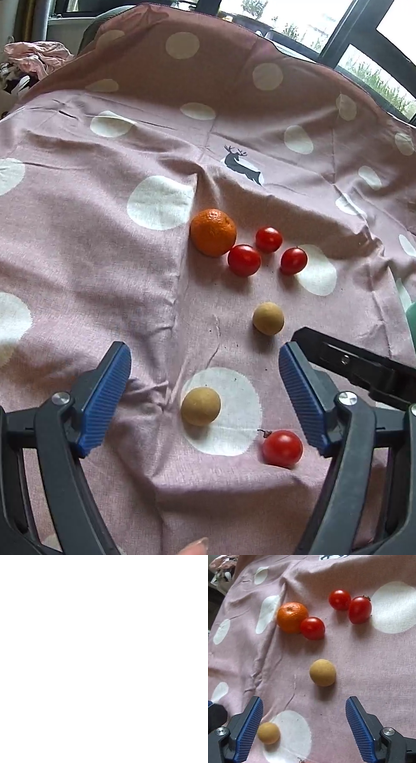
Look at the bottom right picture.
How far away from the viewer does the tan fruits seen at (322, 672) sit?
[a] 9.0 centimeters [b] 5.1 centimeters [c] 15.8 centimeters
[c]
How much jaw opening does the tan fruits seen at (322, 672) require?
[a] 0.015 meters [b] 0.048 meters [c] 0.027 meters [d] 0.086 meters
[c]
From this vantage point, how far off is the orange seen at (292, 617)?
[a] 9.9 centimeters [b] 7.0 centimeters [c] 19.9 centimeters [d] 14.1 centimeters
[c]
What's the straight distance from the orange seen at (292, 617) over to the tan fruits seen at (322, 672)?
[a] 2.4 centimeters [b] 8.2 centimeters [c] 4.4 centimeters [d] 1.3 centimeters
[b]
